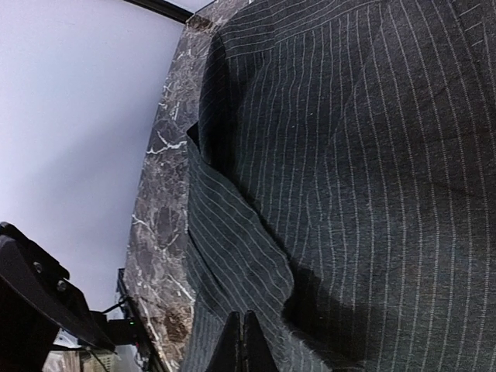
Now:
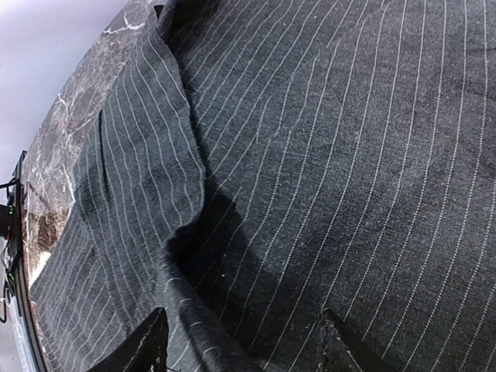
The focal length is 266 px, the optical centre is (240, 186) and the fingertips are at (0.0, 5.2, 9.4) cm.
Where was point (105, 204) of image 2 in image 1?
[224, 298]
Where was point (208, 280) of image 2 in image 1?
[313, 324]
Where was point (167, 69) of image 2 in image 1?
[227, 190]
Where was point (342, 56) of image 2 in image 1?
[340, 150]
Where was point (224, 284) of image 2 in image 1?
[323, 322]
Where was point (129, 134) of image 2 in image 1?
[221, 245]
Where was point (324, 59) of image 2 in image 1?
[330, 157]
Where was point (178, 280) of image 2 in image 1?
[295, 331]
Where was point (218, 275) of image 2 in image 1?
[318, 319]
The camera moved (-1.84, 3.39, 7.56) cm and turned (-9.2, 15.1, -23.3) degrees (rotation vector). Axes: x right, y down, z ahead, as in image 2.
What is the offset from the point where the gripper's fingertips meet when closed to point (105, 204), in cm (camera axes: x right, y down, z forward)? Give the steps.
In image 1: (224, 298)
Lens distortion: too large to triangulate
Depth ≈ 20.1 cm
Right of the camera ≈ -11.2 cm
Down from the camera ≈ 1.5 cm
From the fingertips = (right, down, depth) - fingertips = (-11.2, 1.5, 20.1) - (0.0, 5.2, 9.4) = (-11.2, -3.7, 10.7) cm
Would closing now pinch that exact spot? no
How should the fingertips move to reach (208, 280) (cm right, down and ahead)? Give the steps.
In image 1: (313, 324)
Lens distortion: too large to triangulate
Depth ≈ 13.6 cm
Right of the camera ≈ -1.7 cm
Down from the camera ≈ 5.0 cm
From the fingertips = (right, down, depth) - fingertips = (-1.7, 5.0, 13.6) - (0.0, 5.2, 9.4) = (-1.7, -0.2, 4.2) cm
Would closing now pinch that exact spot? no
